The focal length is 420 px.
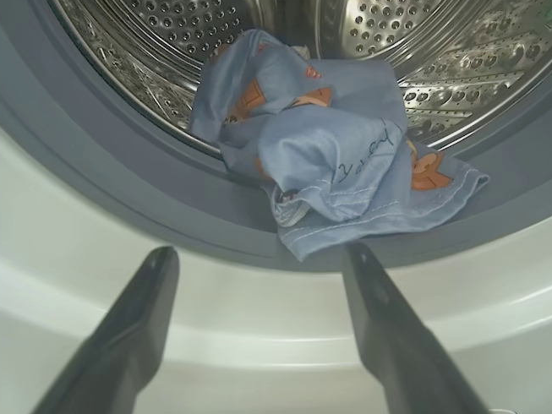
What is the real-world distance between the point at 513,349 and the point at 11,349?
0.31 m

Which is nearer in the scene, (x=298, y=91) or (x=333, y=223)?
(x=333, y=223)

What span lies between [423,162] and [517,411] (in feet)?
0.90

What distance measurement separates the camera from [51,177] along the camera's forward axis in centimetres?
17.3

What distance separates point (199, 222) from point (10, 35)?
10.9cm

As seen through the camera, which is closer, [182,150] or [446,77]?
[182,150]

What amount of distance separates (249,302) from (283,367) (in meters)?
0.06

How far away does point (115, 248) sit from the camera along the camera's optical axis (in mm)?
207

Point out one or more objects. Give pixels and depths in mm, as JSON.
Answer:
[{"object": "grey-blue rubber gasket", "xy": [111, 167], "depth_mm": 175}]

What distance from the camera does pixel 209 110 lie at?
331mm

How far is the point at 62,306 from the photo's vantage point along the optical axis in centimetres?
22.2

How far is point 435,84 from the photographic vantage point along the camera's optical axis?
0.47 m

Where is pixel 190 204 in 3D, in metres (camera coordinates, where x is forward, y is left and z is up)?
(0.198, 0.041, 0.001)

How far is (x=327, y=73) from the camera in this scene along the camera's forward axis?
271 mm

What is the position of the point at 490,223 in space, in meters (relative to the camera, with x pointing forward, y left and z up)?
(0.216, -0.112, -0.009)

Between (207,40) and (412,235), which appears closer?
(412,235)

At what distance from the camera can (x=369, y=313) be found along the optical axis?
3.17 inches

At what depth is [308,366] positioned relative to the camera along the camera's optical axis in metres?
0.27
